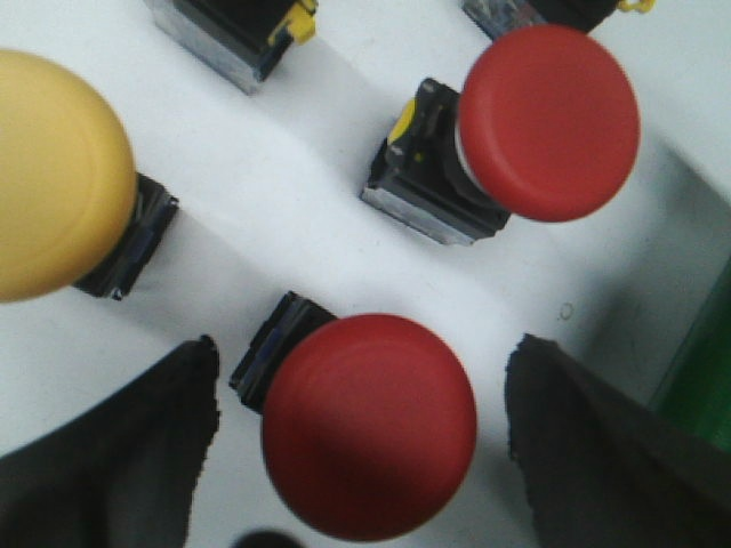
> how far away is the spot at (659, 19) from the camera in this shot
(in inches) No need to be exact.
8
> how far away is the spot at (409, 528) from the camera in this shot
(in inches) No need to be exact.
4
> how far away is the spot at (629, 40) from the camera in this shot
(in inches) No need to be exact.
8
